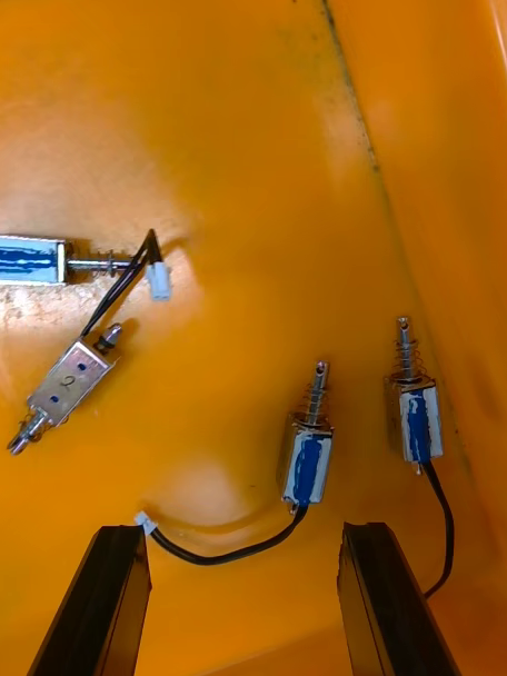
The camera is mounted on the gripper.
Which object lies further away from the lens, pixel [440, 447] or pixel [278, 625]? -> pixel [278, 625]
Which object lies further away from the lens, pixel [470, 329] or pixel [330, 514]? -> pixel [330, 514]
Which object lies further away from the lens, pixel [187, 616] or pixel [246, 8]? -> pixel [187, 616]
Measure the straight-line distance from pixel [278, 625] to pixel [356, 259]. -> 15.7 cm
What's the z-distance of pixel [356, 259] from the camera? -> 15.8 cm
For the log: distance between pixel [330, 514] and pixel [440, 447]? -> 5.2 cm
